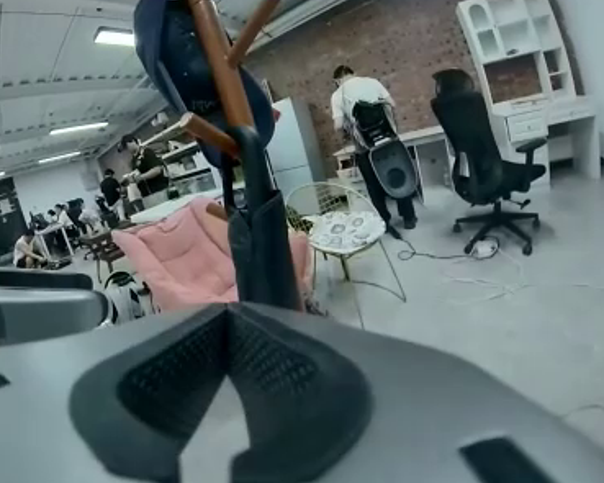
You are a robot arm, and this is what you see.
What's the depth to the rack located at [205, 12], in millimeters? 185 mm
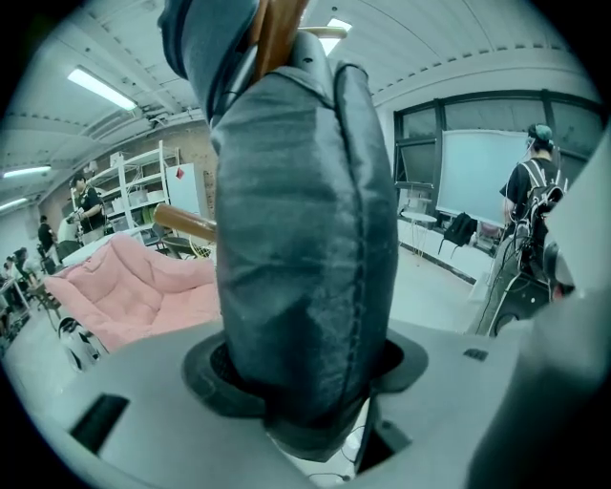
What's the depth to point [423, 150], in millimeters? 1737 mm
